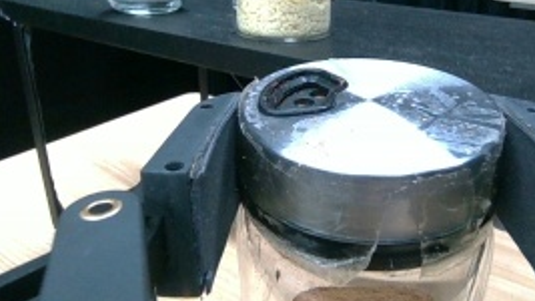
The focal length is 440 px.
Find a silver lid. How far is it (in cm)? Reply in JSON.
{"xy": [369, 155], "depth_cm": 7.1}
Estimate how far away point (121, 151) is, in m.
0.563
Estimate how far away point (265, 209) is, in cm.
7.6
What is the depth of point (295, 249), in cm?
7.3
